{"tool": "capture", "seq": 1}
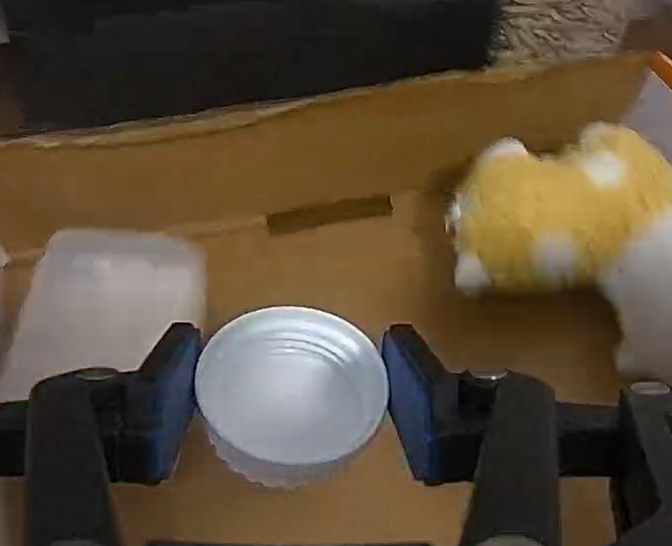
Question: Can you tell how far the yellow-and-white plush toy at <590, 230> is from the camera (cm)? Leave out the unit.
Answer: 28.5

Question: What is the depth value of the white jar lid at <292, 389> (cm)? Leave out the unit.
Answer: 14.6

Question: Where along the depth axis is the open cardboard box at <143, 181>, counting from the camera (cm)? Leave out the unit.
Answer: 29.7

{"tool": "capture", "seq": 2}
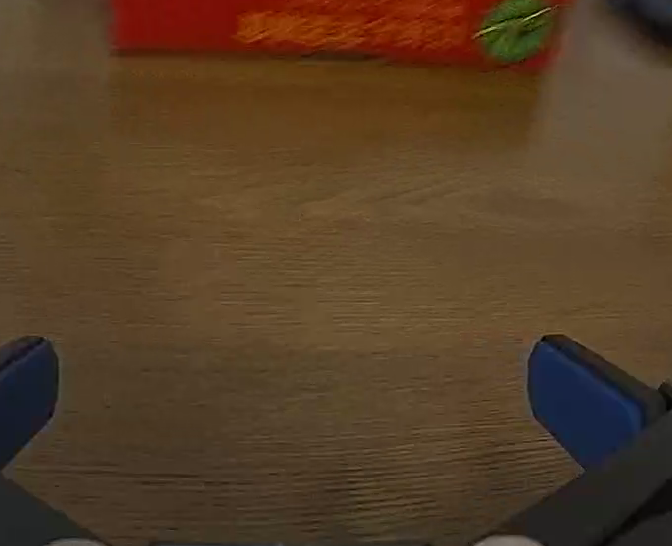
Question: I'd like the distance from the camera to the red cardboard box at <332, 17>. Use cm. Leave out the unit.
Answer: 47.8

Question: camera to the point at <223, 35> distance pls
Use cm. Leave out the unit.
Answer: 47.5

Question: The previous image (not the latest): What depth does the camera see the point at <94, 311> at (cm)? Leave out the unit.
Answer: 25.8

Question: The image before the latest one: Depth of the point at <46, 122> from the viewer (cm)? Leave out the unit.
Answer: 36.7

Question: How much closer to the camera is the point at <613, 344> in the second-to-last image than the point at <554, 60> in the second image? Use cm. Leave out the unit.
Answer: 26.3

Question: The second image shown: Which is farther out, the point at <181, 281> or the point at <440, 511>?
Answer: point at <181, 281>

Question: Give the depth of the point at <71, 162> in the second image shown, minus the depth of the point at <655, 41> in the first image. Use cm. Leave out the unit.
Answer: -8.8

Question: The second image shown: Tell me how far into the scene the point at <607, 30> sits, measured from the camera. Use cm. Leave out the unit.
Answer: 64.5

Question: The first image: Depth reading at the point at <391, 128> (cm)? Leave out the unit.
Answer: 31.3

